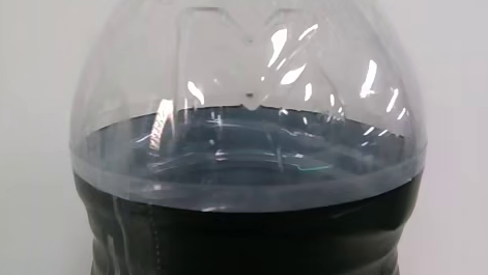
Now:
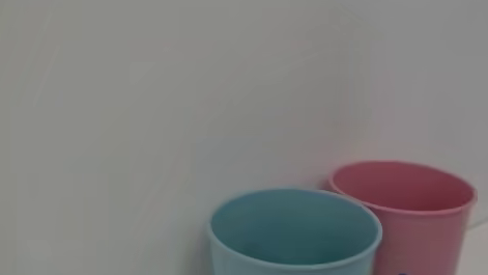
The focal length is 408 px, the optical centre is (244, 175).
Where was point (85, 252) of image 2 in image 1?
out of view
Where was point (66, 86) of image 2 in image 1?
out of view
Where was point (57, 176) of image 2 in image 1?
out of view
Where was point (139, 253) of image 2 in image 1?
out of view
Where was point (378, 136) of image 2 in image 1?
out of view
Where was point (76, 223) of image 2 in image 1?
out of view
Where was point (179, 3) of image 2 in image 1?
out of view
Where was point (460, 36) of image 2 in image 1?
out of view
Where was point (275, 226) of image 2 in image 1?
out of view
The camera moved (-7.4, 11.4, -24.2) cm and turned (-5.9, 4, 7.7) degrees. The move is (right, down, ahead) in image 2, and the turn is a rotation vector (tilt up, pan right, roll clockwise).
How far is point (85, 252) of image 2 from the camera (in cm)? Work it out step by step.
Match in image 1: out of view, so can't triangulate
Depth by eye ≈ 38.5 cm
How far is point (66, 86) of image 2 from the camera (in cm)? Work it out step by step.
Match in image 1: out of view, so can't triangulate
Depth by eye ≈ 33.9 cm
